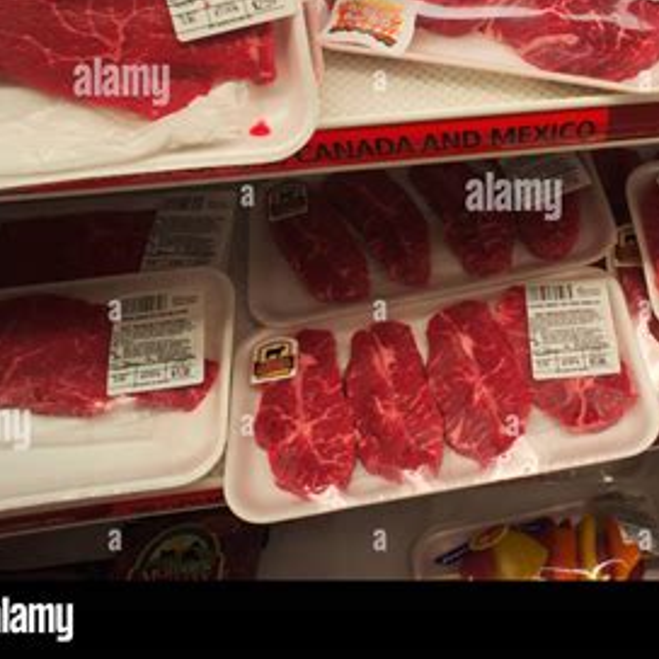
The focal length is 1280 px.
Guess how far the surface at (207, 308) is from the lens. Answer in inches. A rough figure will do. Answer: 35 inches.
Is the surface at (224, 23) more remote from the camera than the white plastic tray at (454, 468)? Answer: No.
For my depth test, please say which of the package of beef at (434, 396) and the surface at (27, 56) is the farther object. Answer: The package of beef at (434, 396).
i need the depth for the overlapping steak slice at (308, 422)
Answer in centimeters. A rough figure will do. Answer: 87 centimeters.
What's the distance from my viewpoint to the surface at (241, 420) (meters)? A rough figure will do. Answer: 0.87 meters.
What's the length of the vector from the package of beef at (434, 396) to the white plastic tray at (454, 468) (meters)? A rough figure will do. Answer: 0.06 meters.
